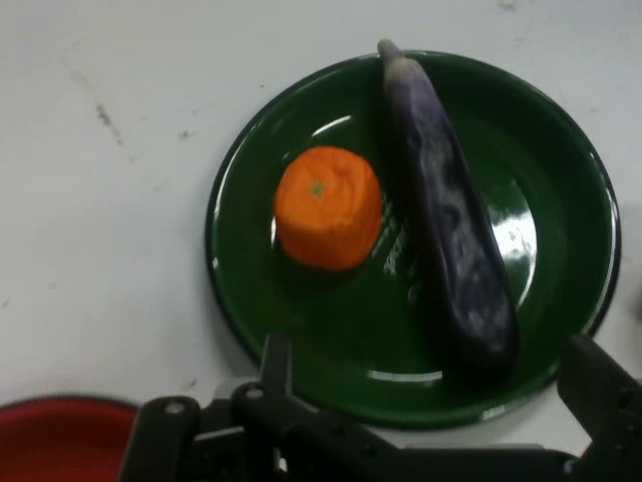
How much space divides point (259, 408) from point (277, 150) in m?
0.289

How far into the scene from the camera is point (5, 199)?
0.419m

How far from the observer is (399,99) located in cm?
36.0

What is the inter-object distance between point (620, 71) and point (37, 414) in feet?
1.350

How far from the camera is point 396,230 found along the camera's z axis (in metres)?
0.374

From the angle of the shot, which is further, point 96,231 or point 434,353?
point 96,231

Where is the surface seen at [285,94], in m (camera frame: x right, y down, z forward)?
(-0.024, -0.094, 0.393)

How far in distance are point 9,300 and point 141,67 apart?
0.191 meters

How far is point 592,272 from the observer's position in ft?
1.069

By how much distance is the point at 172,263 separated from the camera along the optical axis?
385 mm

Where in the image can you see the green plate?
[252,300]

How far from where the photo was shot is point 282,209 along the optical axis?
333 millimetres

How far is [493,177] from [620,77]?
0.384ft

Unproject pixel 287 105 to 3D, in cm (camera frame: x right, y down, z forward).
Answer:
(-2.2, -8.7, 39.3)

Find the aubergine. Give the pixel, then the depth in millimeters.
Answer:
(452, 216), 328 millimeters

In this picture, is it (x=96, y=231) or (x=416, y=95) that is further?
(x=96, y=231)

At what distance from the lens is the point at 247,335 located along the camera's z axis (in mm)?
325

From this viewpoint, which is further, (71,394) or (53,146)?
(53,146)

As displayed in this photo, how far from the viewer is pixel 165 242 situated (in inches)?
15.42
